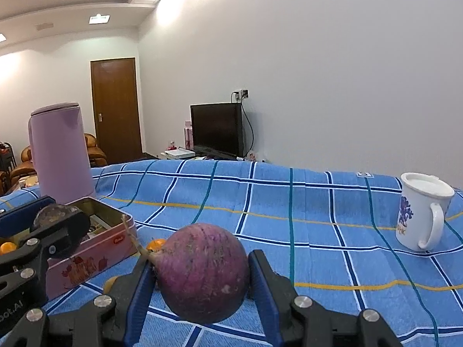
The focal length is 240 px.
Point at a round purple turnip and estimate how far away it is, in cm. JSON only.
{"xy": [201, 265], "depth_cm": 9.6}
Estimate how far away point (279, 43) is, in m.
1.385
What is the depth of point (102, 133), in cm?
409.6
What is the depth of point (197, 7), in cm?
205.7
